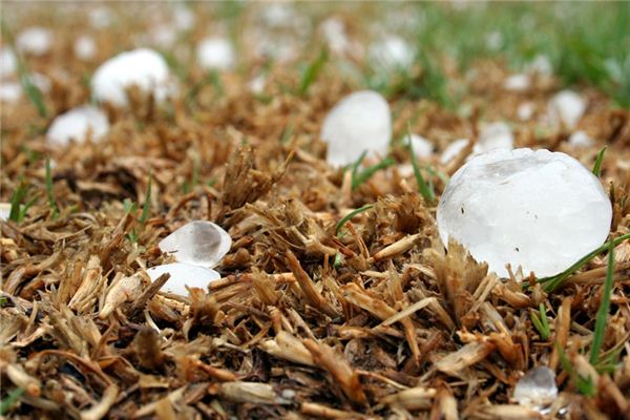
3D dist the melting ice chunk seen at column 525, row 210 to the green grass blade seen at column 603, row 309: 3.4 cm
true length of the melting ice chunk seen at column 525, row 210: 4.2 cm
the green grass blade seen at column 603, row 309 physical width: 0.2 cm
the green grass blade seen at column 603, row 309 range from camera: 25.1 cm
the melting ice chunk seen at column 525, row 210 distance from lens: 27.4 cm
